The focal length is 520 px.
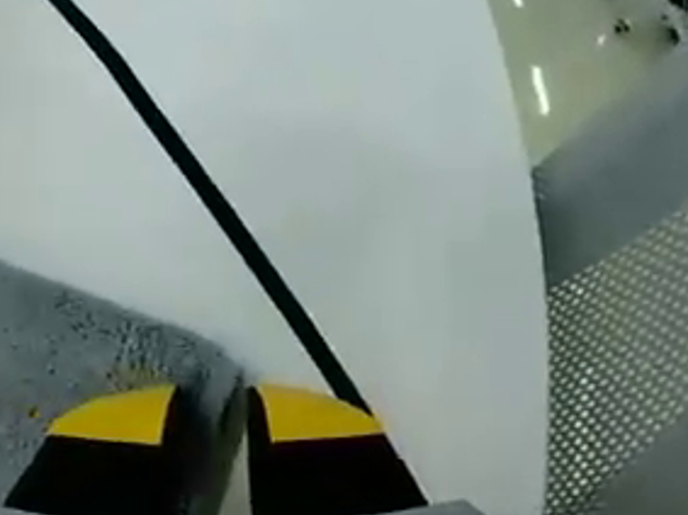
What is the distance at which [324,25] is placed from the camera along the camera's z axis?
226 mm

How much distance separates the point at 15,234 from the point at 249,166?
84 mm

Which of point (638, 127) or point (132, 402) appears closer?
point (132, 402)

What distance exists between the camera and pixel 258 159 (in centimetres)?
17.7

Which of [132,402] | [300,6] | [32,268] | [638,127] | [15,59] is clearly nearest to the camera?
[132,402]

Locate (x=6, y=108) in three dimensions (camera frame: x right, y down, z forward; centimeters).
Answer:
(-13.5, -5.7, 16.9)

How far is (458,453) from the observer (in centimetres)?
13.7

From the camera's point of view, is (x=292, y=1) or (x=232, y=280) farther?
(x=292, y=1)

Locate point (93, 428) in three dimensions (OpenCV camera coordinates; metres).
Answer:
(-0.046, 0.035, 0.088)

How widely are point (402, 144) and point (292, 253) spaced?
6.5 cm

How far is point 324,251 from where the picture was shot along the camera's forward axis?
0.163 metres

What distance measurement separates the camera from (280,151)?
18.1cm

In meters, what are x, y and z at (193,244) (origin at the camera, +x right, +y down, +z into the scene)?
(-0.047, -0.004, 0.156)

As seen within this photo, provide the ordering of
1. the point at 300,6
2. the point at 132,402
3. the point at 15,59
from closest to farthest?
the point at 132,402 < the point at 15,59 < the point at 300,6

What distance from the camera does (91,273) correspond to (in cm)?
14.4

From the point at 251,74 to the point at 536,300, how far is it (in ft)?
0.464

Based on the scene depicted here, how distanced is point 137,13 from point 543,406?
23.8 cm

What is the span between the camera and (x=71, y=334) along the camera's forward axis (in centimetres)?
12.2

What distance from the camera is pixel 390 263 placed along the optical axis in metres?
0.165

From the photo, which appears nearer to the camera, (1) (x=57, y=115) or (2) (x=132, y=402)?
(2) (x=132, y=402)

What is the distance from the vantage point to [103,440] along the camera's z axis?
0.278 feet

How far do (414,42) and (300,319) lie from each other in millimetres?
151

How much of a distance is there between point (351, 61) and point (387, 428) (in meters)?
0.153
